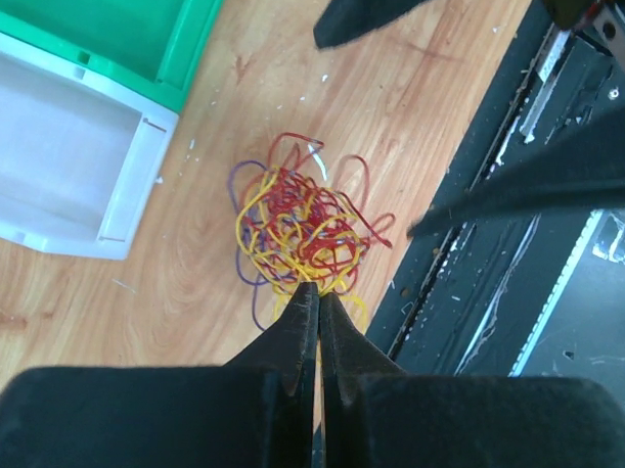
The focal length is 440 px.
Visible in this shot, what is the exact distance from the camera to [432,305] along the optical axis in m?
0.42

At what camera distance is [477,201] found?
0.404 feet

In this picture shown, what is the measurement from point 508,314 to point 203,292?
0.961ft

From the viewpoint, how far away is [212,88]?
368 millimetres

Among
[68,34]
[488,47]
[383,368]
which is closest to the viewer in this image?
[383,368]

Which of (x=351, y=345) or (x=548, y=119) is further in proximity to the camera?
(x=548, y=119)

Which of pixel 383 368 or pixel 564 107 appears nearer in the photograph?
pixel 383 368

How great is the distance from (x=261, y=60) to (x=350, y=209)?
0.15 metres

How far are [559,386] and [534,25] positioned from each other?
1.534 ft

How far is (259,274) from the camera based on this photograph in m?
0.39

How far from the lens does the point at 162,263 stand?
1.238 ft

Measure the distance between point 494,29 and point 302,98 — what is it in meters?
0.19

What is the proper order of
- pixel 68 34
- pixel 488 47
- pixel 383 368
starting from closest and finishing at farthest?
1. pixel 383 368
2. pixel 68 34
3. pixel 488 47

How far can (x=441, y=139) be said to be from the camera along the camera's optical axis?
0.40 metres

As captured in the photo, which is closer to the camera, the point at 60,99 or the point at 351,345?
the point at 351,345

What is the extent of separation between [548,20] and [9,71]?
467mm

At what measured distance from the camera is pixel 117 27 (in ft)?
1.15

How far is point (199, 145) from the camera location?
1.219ft

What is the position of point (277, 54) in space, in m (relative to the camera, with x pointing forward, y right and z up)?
(0.373, -0.029, 0.151)

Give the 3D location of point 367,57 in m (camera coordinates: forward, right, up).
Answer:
(0.384, 0.048, 0.153)

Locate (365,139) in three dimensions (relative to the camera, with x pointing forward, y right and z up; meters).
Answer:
(0.392, 0.047, 0.084)

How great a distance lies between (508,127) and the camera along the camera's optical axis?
41.3 cm

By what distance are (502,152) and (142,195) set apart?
1.054ft
